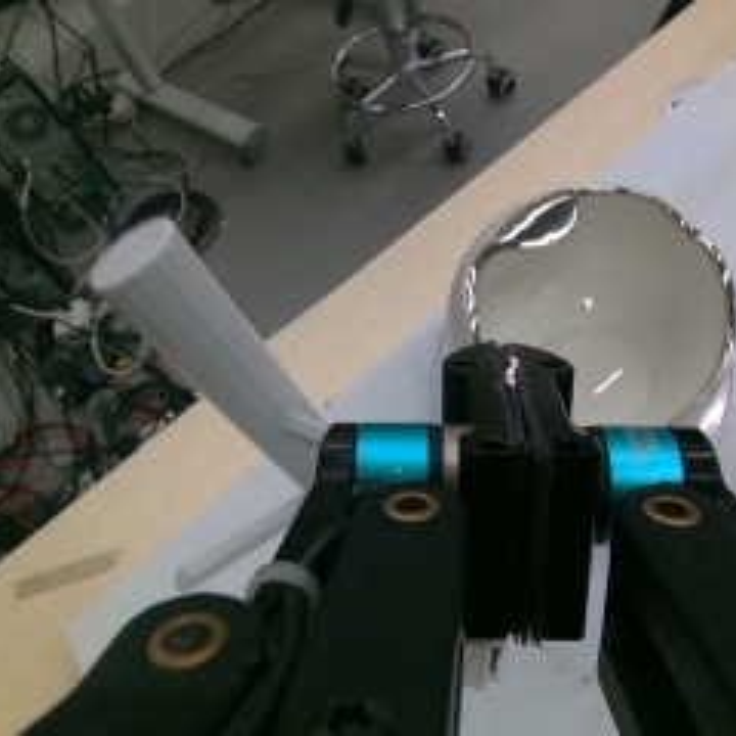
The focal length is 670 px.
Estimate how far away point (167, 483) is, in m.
0.426
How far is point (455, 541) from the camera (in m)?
0.067
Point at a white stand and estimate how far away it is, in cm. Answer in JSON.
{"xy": [234, 130], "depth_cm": 153.2}
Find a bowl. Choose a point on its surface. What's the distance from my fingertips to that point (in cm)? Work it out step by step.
Where the fingertips would meet: at (495, 412), depth ~ 11.4 cm
Bowl: at (593, 280), depth ~ 36.0 cm
Ahead = object depth - fingertip depth = 36.0 - 11.4 = 24.6 cm
Right of the fingertips ~ 7.4 cm
Down from the fingertips ~ -5.5 cm
Distance = sqrt(ahead**2 + right**2 + down**2) = sqrt(24.6**2 + 7.4**2 + (-5.5)**2) = 26.3 cm
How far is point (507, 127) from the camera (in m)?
1.466
